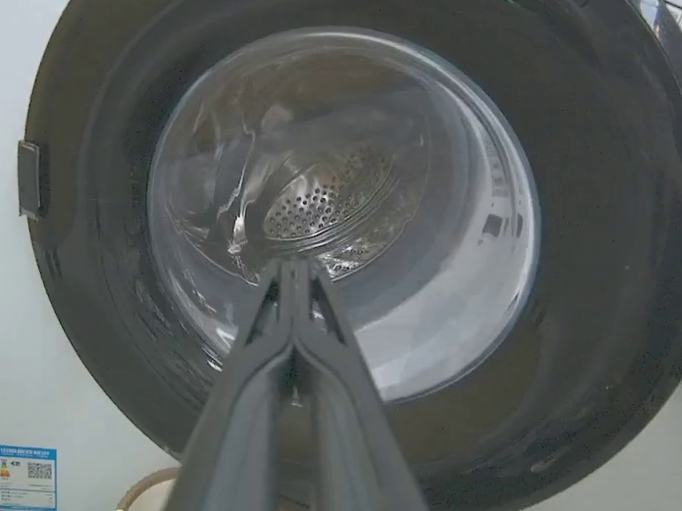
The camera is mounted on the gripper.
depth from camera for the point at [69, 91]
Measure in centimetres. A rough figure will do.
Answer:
34 centimeters
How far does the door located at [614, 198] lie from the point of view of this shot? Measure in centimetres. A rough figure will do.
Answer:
32 centimeters
